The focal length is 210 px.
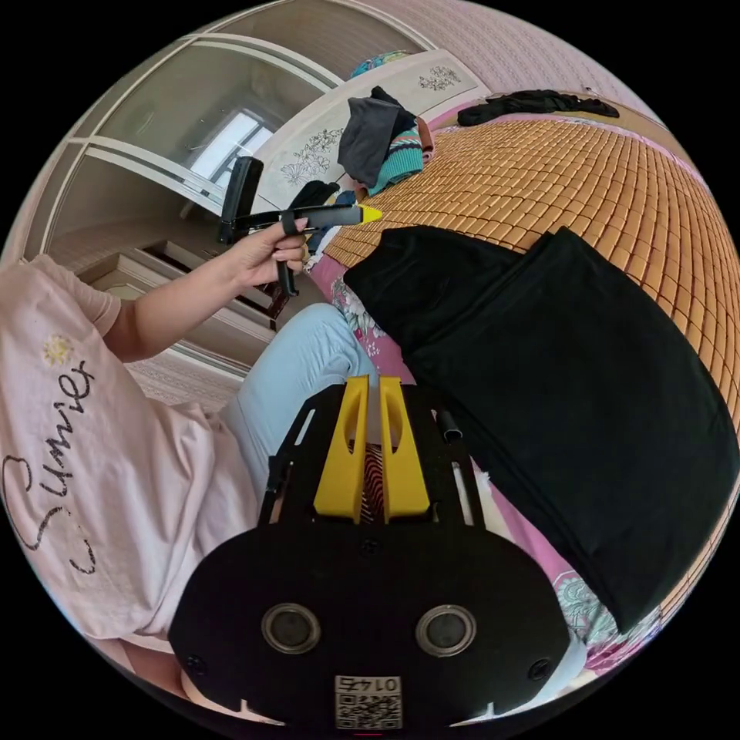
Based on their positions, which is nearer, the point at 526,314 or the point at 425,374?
the point at 526,314

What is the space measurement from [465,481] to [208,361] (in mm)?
1981

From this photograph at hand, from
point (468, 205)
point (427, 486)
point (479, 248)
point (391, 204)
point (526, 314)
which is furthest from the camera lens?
point (391, 204)

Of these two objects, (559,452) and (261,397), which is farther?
(261,397)

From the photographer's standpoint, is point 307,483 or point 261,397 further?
point 261,397

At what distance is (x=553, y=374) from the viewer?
0.160m

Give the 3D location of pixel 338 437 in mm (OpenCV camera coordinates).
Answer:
(-13, 23, 81)

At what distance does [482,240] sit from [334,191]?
755mm

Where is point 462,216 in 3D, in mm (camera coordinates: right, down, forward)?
(167, -296, 313)

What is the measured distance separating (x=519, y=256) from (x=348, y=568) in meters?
0.314

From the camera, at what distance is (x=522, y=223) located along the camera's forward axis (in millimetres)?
229

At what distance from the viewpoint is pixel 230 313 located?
7.962 ft

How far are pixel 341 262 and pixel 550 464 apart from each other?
2.157ft

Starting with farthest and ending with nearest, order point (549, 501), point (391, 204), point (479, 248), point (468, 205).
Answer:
point (391, 204), point (468, 205), point (479, 248), point (549, 501)

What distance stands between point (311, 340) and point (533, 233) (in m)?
0.438

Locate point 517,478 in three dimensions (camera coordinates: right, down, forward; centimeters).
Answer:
(14.2, 9.8, 17.0)

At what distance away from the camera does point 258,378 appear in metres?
0.381

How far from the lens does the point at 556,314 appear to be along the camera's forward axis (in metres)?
0.168

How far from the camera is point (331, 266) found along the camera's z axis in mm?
643

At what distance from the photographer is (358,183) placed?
2.240 feet

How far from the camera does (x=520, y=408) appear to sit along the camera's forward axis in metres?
0.178

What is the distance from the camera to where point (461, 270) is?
26.7cm

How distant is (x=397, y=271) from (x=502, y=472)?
13.60 inches
